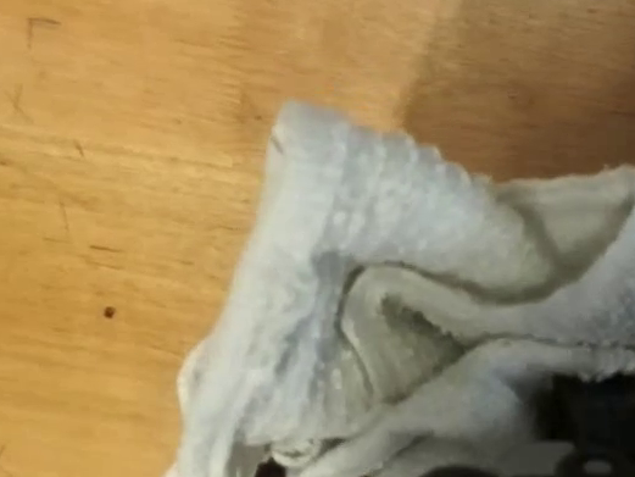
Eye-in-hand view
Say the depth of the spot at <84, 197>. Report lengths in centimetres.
34.1cm.
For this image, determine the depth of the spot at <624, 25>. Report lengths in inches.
11.0in.
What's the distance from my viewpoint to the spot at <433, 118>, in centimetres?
30.0cm.
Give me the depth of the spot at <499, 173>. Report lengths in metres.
0.297m.
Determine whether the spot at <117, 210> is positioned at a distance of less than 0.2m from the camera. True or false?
False.
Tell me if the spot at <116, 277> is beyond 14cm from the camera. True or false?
True.
